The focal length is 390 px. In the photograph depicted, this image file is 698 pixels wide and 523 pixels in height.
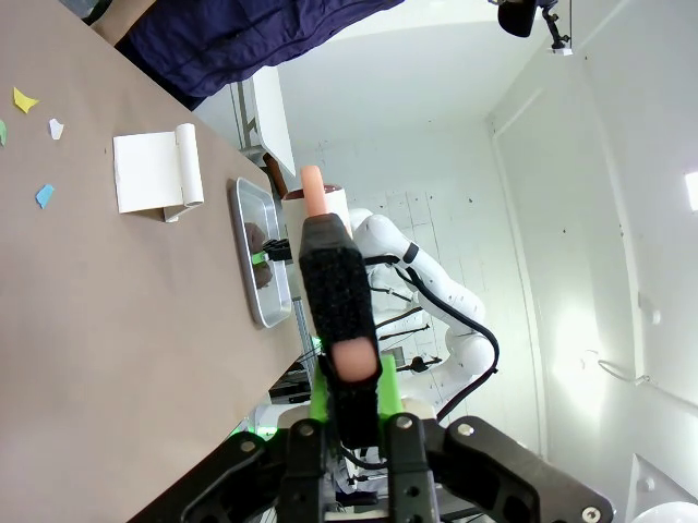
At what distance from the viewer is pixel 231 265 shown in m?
0.788

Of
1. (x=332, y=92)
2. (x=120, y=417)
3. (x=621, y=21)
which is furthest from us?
(x=332, y=92)

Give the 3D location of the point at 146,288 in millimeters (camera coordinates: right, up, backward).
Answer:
(-271, -9, -460)

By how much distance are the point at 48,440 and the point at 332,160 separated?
4.135 metres

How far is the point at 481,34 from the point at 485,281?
8.121 ft

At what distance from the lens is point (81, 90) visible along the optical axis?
13.45 inches

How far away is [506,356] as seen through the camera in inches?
156.81

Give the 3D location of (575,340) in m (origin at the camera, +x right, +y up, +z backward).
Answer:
(1.892, -0.512, -3.029)

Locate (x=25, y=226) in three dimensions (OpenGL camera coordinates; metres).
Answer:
(-0.294, 0.049, -0.259)

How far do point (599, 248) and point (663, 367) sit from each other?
0.984 meters

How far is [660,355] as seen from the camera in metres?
1.864

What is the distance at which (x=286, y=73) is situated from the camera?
271.6cm

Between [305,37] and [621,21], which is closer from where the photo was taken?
[305,37]

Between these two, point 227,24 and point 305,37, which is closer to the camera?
point 227,24

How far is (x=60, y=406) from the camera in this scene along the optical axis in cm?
26.6

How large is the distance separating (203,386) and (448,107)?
3.734 m

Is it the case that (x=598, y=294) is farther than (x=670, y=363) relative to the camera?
Yes

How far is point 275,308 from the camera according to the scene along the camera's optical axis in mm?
1041

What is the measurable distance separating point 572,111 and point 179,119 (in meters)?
2.714

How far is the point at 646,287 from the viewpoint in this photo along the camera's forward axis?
1.961 metres

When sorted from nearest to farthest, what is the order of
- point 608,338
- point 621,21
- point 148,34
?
point 148,34 → point 621,21 → point 608,338

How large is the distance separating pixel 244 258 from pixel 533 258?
3.462m

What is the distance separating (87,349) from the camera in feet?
1.065
